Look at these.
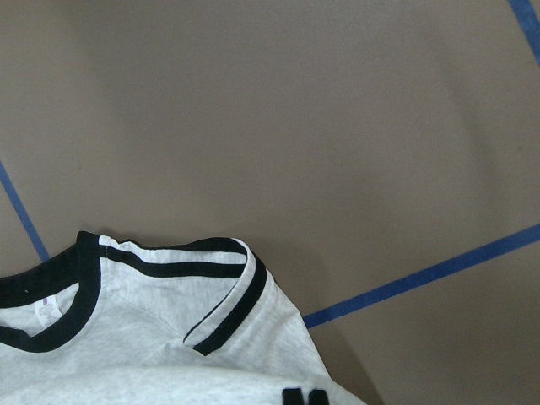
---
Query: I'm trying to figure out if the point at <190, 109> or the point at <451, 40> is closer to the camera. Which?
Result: point at <451, 40>
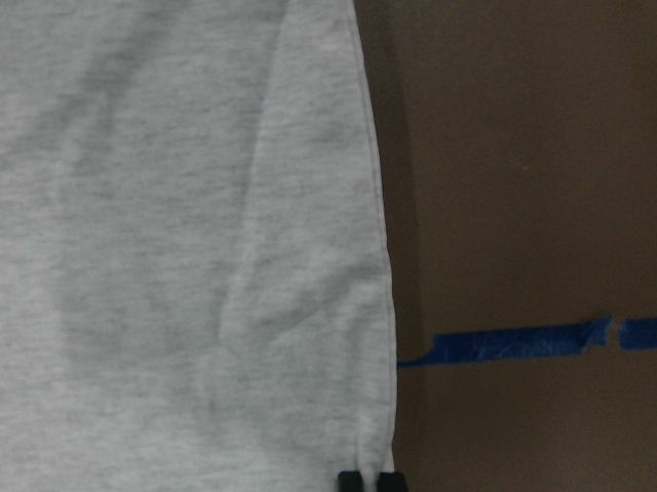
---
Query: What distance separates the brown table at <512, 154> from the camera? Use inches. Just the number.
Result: 5.8
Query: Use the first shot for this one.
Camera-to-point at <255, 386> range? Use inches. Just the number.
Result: 7.5
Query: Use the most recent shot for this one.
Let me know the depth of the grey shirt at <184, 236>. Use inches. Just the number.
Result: 5.8
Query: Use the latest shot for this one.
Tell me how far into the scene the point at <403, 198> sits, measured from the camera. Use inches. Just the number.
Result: 5.9
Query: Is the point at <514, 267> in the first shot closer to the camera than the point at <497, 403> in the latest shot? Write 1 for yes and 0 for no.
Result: 0
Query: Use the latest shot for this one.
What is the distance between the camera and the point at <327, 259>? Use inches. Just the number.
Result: 5.7
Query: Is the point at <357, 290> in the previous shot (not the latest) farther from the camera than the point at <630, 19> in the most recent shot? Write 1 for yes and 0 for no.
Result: 1
